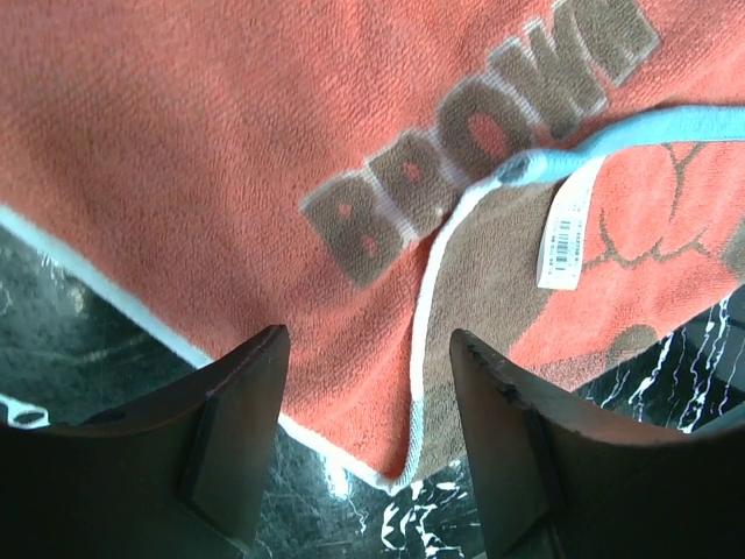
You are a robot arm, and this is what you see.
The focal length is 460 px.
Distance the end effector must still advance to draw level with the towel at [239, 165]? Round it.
Approximately 0.03m.
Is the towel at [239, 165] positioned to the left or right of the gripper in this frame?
Left.
